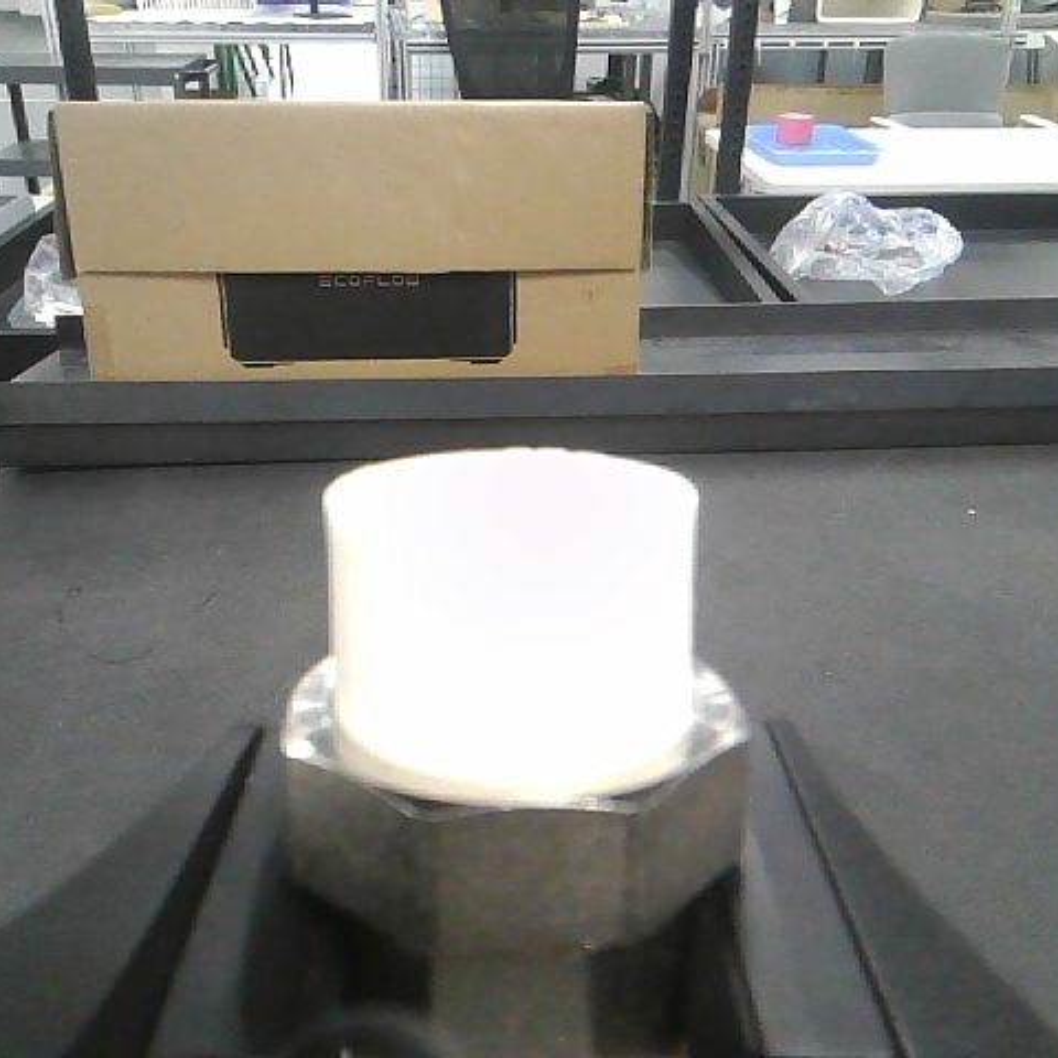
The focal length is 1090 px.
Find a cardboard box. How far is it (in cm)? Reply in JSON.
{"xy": [347, 232], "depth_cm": 87.7}
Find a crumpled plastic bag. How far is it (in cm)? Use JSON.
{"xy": [871, 232], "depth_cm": 140.7}
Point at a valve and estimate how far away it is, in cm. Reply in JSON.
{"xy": [510, 849], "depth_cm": 8.1}
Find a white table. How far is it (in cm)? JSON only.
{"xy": [984, 162], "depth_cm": 213.0}
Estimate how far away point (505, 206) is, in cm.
87.1
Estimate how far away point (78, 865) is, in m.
0.515
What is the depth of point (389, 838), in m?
0.084
